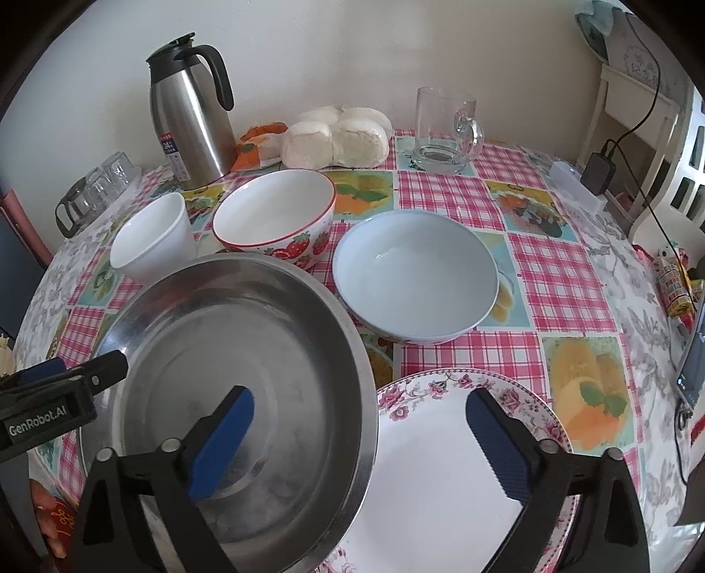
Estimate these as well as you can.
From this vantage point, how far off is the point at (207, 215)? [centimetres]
31.6cm.
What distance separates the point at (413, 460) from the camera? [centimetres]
15.5cm.
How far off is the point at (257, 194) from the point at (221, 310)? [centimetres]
13.1cm.
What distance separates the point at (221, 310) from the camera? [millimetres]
193mm.
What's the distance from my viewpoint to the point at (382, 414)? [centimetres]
16.2cm.
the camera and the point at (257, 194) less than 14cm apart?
No.
